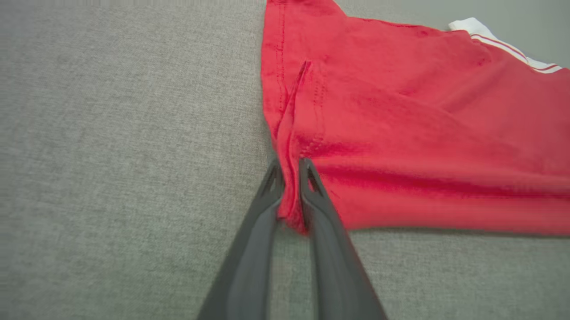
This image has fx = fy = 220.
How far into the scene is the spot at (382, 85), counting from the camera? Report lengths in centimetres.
17.2 centimetres
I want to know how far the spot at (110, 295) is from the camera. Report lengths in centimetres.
8.3 centimetres
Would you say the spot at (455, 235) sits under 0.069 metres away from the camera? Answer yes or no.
no
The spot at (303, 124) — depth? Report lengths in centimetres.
12.4 centimetres
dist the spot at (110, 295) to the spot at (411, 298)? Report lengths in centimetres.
13.8 centimetres
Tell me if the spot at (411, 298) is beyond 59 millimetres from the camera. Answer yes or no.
yes
